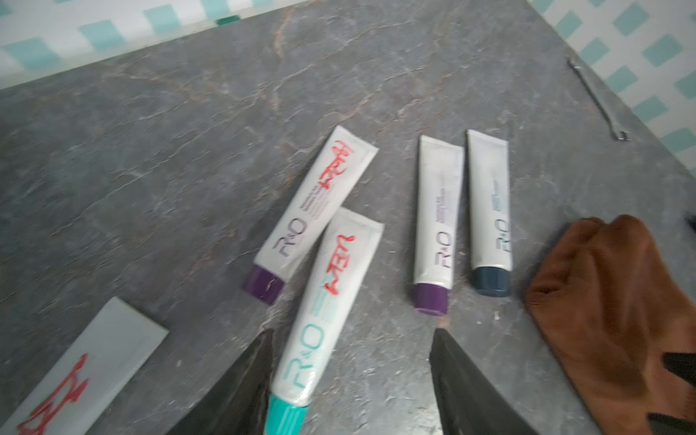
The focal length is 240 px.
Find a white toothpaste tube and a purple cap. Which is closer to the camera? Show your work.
White toothpaste tube: at (346, 154), depth ≈ 23.0 cm
Purple cap: at (429, 293), depth ≈ 19.0 cm
Comparison: 19.0 < 23.0
Closer to the camera: purple cap
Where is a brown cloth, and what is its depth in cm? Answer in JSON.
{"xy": [610, 309], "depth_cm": 21.5}
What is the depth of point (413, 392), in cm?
19.1
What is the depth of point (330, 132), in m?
0.247
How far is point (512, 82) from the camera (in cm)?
31.3
